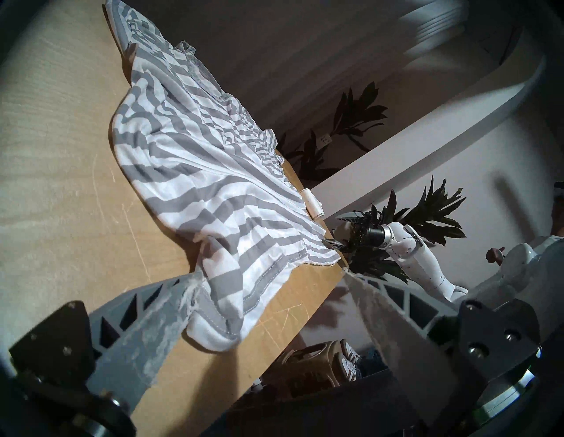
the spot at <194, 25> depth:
82 cm
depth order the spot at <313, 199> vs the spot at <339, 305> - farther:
the spot at <339, 305>
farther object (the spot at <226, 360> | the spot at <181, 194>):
the spot at <181, 194>
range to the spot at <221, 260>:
14 cm
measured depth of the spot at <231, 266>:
14 cm
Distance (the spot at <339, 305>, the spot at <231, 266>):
171 cm
